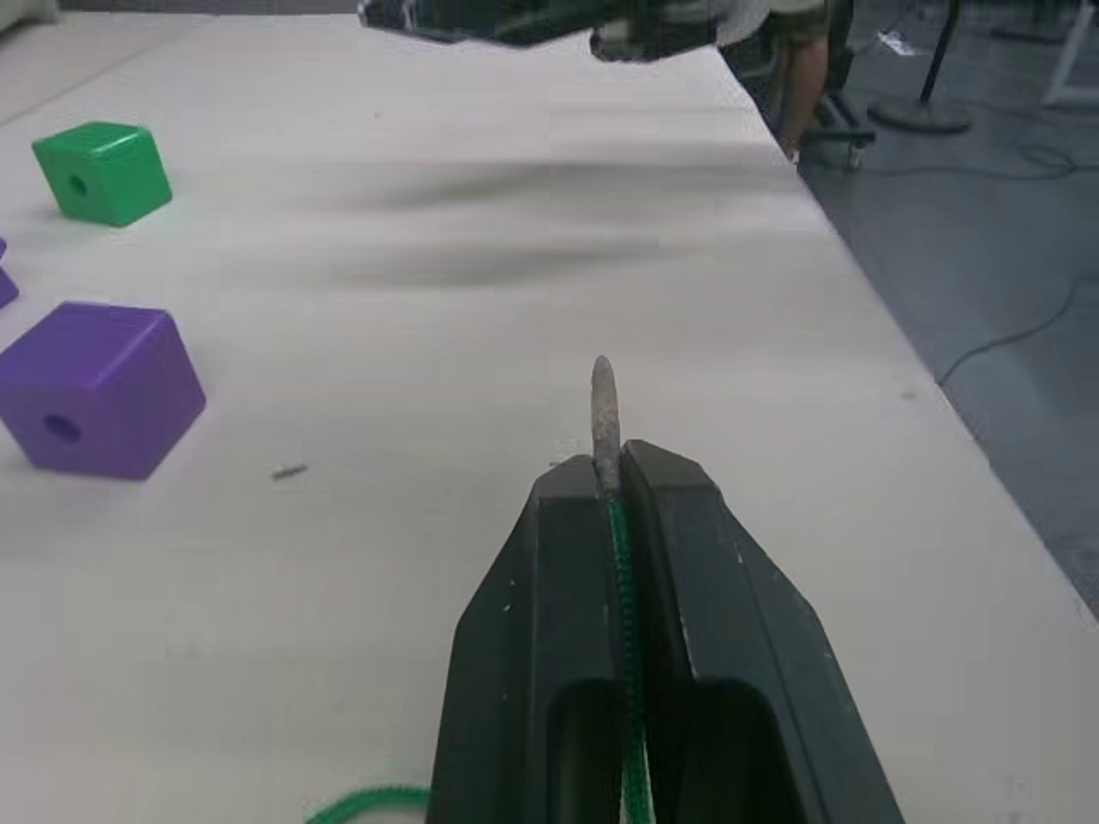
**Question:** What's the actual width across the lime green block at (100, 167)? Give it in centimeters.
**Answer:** 3.9 centimeters

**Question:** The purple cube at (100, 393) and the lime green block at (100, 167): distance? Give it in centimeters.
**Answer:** 14.4 centimeters

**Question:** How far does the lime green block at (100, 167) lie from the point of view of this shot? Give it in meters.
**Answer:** 0.240 meters

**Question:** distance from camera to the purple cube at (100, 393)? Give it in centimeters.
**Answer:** 14.2 centimeters

